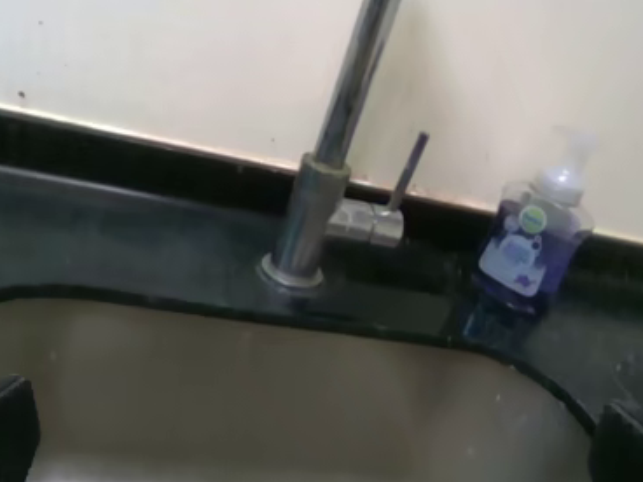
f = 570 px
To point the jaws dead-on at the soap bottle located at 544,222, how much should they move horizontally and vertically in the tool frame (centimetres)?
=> The gripper should go 18.5 cm to the right and 15.4 cm down.
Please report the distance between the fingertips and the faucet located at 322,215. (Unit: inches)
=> 11.6 in, roughly.
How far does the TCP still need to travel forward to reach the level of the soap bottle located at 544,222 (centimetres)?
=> Estimated 34.9 cm.
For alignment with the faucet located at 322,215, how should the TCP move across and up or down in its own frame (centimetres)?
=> To line the gripper up with the faucet located at 322,215 in its own frame, it should move 0.1 cm to the right and 11.0 cm down.
